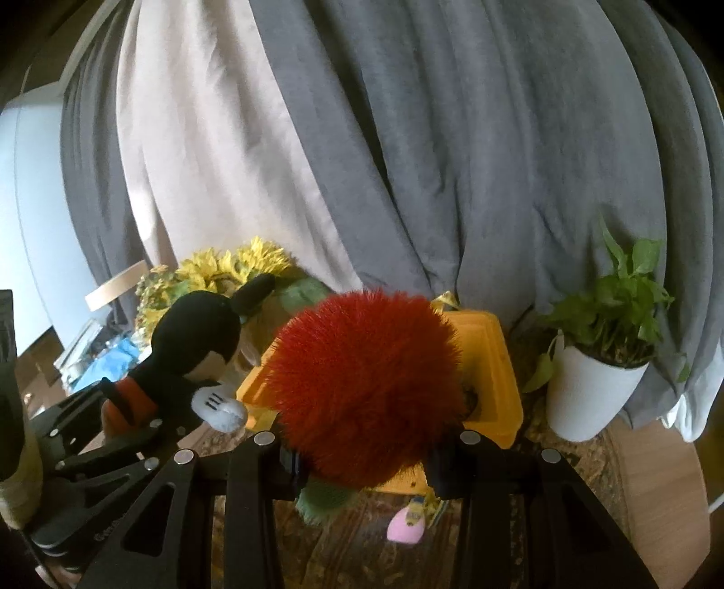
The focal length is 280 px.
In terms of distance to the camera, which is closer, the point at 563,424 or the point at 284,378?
the point at 284,378

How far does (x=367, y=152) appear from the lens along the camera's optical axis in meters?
0.32

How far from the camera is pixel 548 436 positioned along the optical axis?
0.997 ft

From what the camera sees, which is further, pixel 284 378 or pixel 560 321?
pixel 560 321

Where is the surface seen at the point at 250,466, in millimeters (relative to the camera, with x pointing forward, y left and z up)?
(64, 32, -43)

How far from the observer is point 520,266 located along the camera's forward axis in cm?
33.6

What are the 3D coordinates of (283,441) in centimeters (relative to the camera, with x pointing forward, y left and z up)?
(7.8, 2.6, -4.0)

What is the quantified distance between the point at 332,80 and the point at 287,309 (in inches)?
13.18

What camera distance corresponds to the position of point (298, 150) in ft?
1.40

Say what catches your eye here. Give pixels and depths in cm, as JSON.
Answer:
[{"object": "red fuzzy plush", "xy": [367, 385], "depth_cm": 7.5}]

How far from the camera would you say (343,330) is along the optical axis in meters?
0.09

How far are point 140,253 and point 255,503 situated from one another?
2.801 feet

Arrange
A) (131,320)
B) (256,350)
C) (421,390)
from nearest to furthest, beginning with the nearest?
(421,390), (256,350), (131,320)

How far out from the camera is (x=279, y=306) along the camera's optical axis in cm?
43.6

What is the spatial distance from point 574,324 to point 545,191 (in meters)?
0.22

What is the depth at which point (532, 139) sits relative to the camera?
11.35 inches

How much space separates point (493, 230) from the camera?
0.31 meters

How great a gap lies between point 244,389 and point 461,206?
0.37 m
